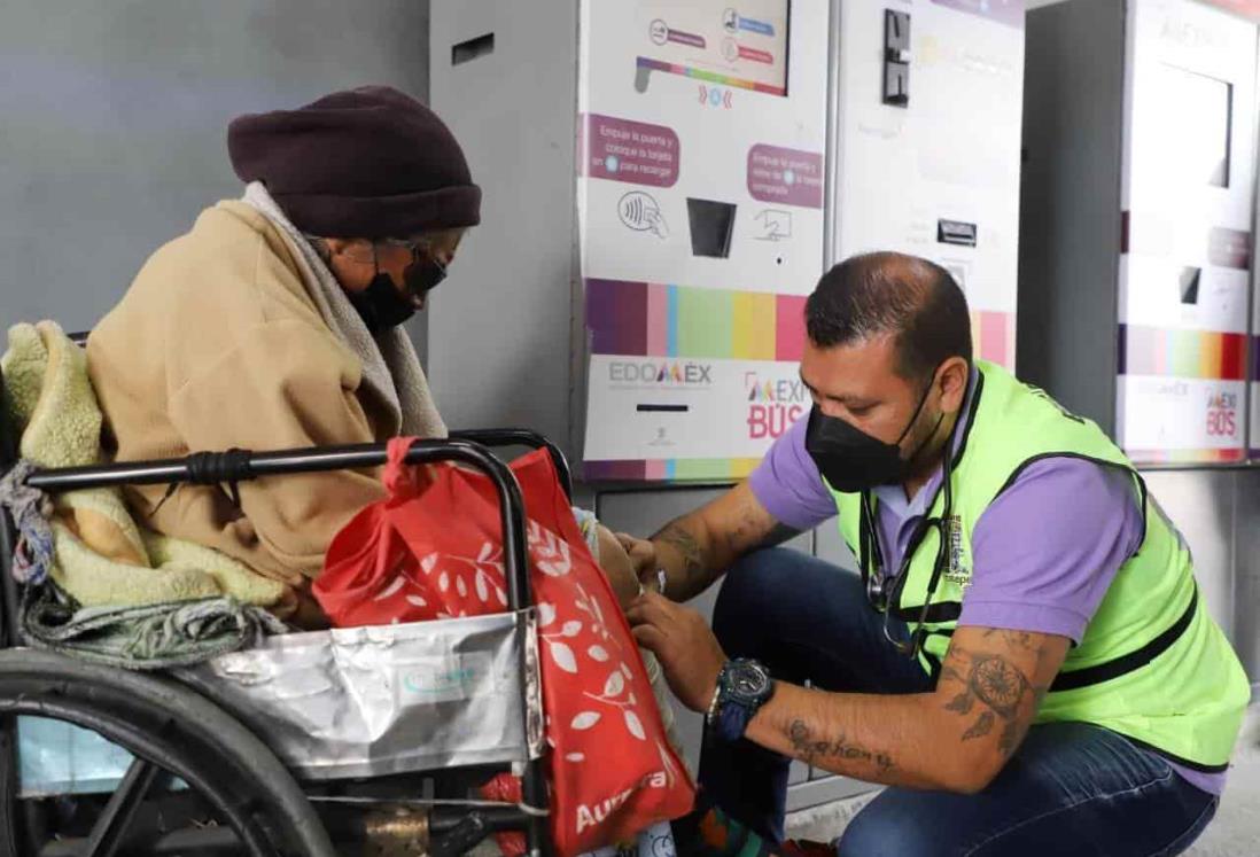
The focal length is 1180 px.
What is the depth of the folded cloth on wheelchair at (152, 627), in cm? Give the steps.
Opposite edges: (19, 610), (286, 630)
Physical size ≈ 23.3 cm
Size in pixels = √((286 - 19)² + (630 - 610)²) = 268 px
Distance from the camera = focal length × physical size / size in pixels = 1180 × 23.3 / 268 = 102.6 cm
